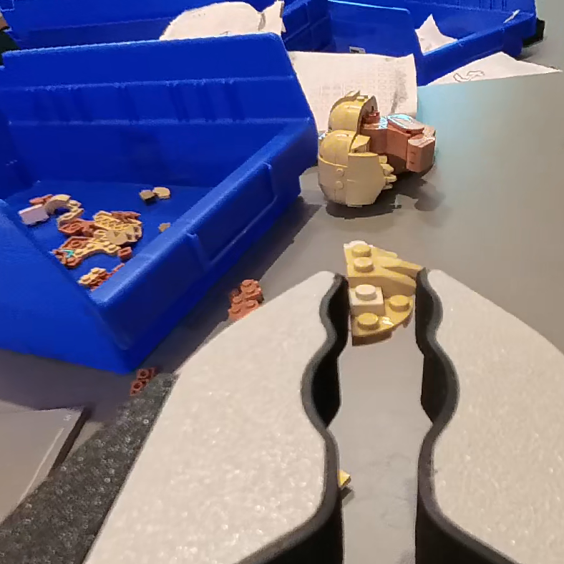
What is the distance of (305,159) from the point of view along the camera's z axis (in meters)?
0.38

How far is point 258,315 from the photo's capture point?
0.11 meters

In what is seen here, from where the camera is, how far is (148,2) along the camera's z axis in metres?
0.61

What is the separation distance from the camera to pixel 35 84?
497 millimetres

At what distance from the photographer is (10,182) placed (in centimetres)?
53.5

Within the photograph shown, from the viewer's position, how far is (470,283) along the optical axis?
0.944 feet

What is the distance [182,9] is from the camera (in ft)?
1.95

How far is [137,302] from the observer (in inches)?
10.71

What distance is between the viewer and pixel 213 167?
0.45 metres

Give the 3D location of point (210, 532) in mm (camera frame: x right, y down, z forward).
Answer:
(-8, 30, 69)
